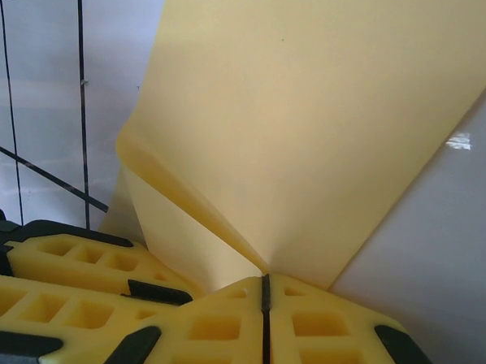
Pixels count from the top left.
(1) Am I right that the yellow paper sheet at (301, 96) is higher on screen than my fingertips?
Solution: Yes.
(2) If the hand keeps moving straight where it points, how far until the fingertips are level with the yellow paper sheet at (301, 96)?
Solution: 1.3 centimeters.
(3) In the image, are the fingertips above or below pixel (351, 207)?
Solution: Below.
